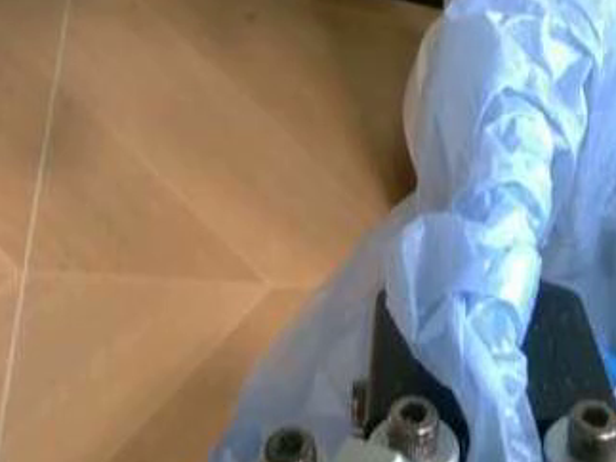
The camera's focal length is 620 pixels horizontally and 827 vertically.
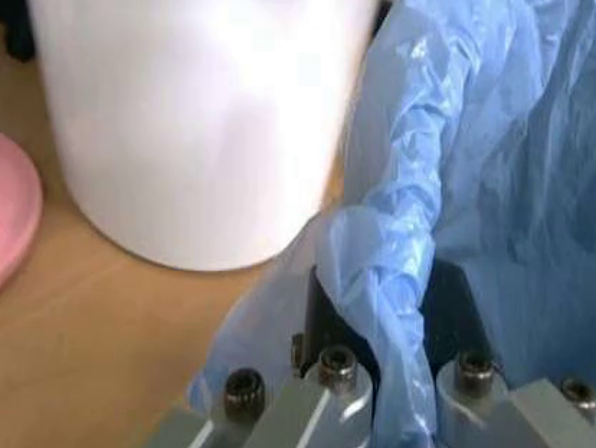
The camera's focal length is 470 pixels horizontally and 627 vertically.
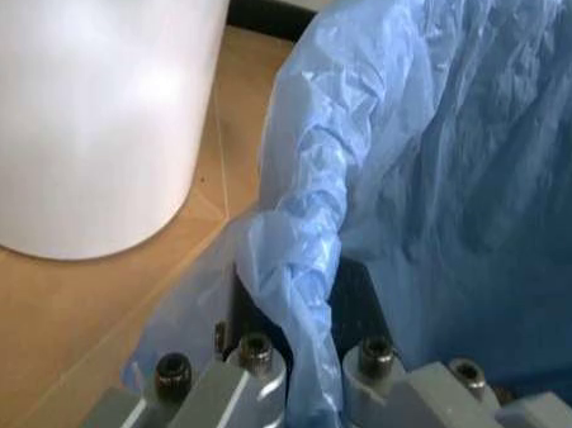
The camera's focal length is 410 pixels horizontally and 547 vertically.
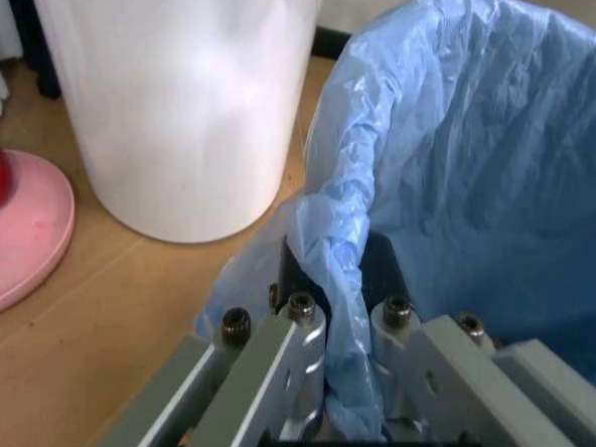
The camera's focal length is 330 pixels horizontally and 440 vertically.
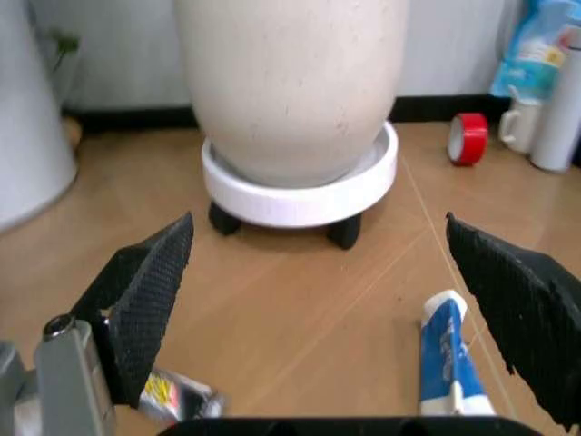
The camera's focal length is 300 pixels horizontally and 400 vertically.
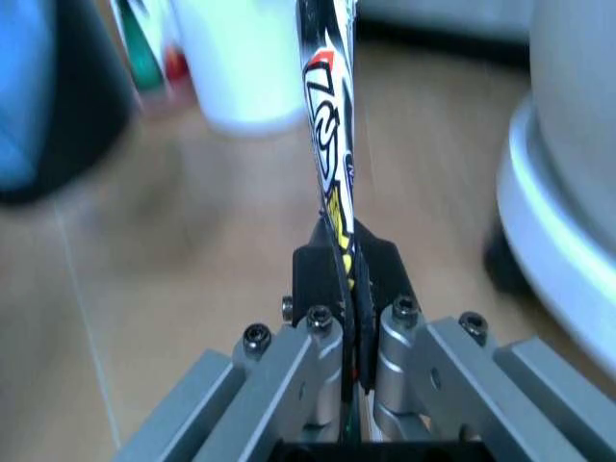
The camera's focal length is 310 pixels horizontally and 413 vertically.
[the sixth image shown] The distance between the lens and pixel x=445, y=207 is 42.0 centimeters.
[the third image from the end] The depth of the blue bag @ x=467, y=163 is 18.4 centimeters.
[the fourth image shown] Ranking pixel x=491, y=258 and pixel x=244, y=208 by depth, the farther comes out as pixel x=244, y=208.
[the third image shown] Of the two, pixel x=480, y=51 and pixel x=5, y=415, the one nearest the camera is pixel x=480, y=51.
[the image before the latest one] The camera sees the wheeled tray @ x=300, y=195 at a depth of 45.2 centimeters.
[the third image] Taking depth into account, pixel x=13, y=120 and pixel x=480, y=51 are 36.9 centimeters apart.
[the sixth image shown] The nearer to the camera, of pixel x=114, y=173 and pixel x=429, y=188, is pixel x=429, y=188.
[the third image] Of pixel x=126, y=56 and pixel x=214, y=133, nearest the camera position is pixel x=126, y=56.
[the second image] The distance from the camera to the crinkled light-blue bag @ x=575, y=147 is 17.5 centimeters.
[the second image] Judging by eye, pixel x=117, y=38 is 39.0 centimeters from the camera.
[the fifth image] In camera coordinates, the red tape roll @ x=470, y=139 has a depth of 65.4 centimeters.
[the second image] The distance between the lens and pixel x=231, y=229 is 49.1 centimeters.
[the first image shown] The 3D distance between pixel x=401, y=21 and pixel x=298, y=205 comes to 35.9 centimeters.
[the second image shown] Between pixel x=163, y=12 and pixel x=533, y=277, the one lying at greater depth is pixel x=163, y=12.
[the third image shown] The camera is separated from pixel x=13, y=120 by 35.3 centimeters.
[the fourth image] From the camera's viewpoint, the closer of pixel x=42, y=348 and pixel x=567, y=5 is pixel x=42, y=348.
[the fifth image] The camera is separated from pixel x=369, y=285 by 46.6 centimeters.
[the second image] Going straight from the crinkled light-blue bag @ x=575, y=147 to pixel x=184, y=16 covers 28.9 centimeters.
